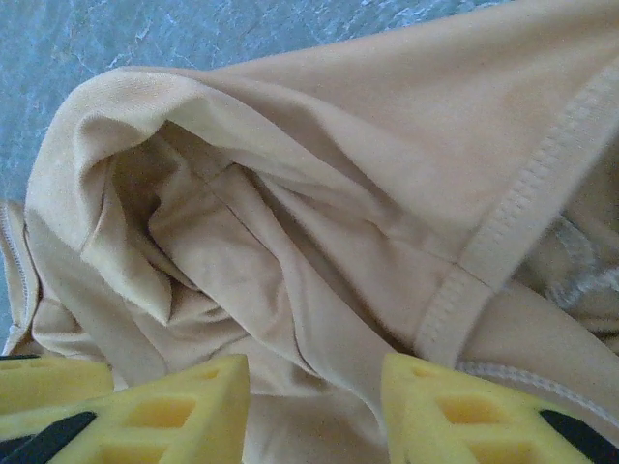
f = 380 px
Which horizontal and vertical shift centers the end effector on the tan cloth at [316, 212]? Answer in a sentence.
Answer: The offset is 0.0 inches right and 0.9 inches up.
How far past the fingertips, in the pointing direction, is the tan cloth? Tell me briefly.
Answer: 1.9 inches ahead.
